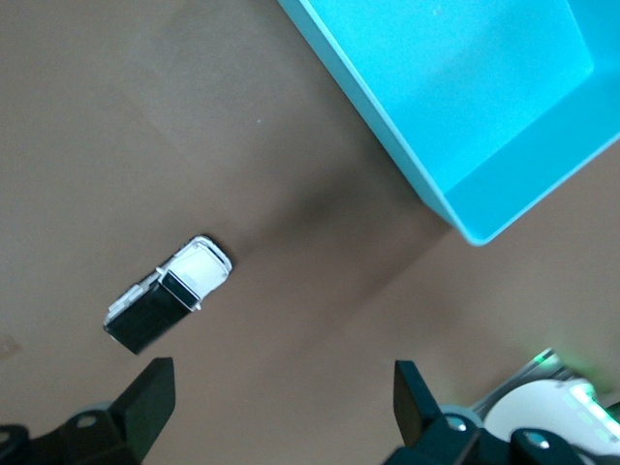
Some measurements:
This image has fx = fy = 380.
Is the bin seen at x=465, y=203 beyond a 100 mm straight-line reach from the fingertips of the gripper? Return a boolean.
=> True
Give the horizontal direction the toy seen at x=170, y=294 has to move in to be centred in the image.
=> right
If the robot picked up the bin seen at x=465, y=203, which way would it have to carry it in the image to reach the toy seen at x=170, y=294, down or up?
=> down
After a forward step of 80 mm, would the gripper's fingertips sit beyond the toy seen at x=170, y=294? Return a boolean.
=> False
